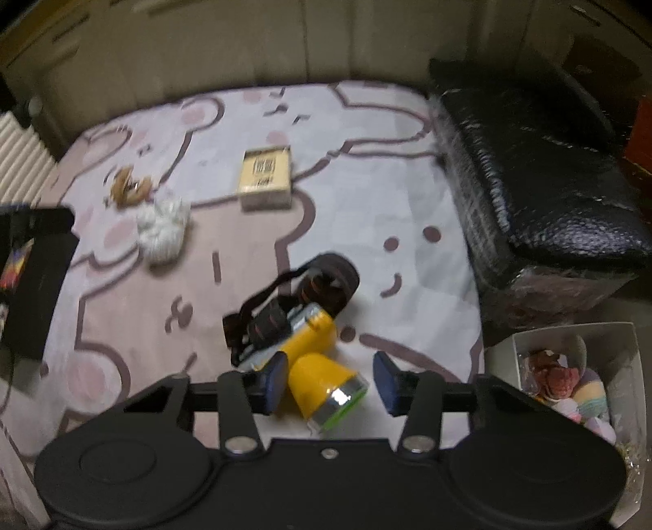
[request] Find a yellow headlamp and give the pixel. If something is missing from the image, reply 'can't see it'.
[reply] <315, 363>
[request] Estimate the camera's range to pixel <267, 342>. In centimetres, please. Just the number.
[reply] 19.4
[request] please estimate depth for the bear-print mat located at <367, 196>
In centimetres, please. Just the number. If something is missing from the image, reply 'can't see it'.
[reply] 30.7
